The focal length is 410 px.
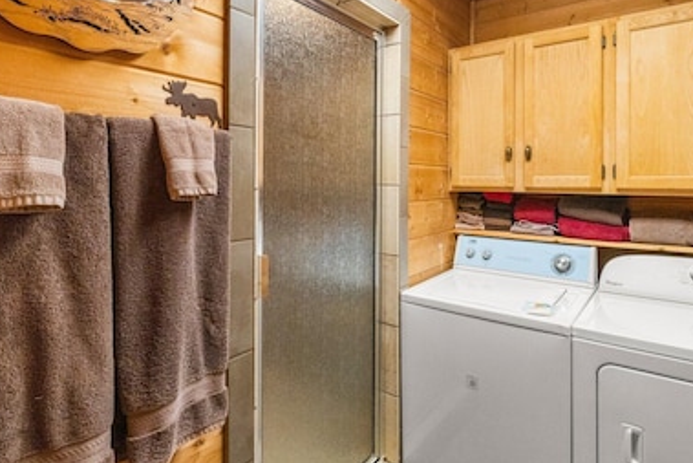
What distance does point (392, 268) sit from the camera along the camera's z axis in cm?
191

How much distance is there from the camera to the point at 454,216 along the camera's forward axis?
229 cm

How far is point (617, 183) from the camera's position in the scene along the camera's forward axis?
5.57ft

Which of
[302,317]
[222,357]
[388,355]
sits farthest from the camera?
[388,355]

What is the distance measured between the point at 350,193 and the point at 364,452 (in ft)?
3.95

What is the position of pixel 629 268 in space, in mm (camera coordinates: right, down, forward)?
(1274, 155, 1746)

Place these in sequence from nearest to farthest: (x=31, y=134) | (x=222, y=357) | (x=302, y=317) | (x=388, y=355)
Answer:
(x=31, y=134), (x=222, y=357), (x=302, y=317), (x=388, y=355)

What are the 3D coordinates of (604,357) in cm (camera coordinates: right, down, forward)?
(88, 42, 136)

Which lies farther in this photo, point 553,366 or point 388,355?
point 388,355

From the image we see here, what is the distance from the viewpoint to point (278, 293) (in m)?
1.49

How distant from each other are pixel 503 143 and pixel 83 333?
1851 mm

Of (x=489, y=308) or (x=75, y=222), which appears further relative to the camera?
(x=489, y=308)

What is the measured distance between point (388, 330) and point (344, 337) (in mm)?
256

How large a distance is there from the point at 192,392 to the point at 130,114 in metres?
0.65

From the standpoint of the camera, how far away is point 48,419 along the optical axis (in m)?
0.79

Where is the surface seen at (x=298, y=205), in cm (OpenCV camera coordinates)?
(-17, -11, 153)

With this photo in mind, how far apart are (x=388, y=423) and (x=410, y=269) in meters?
0.73

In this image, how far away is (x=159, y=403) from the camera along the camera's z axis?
0.91 m

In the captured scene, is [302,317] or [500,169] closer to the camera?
[302,317]

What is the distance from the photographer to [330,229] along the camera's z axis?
5.50 feet

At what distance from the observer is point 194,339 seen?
101 cm

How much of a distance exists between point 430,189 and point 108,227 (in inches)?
60.9

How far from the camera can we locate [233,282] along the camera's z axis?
3.97 feet
